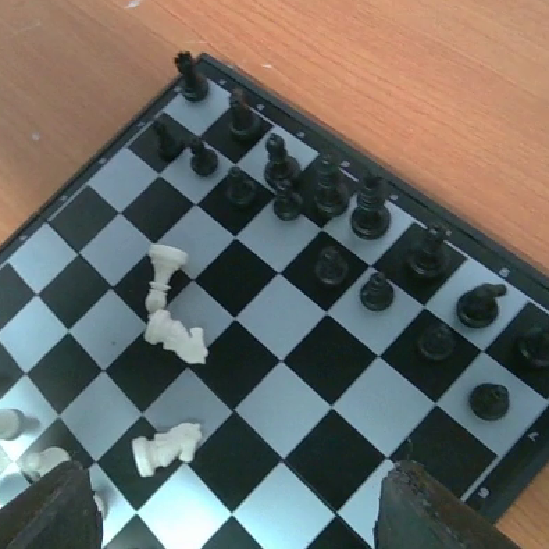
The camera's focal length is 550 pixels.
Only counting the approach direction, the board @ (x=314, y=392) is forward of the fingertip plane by 13.5 cm.
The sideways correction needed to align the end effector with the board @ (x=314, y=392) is 3.5 cm right.
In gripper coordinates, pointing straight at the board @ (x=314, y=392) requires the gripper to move down.
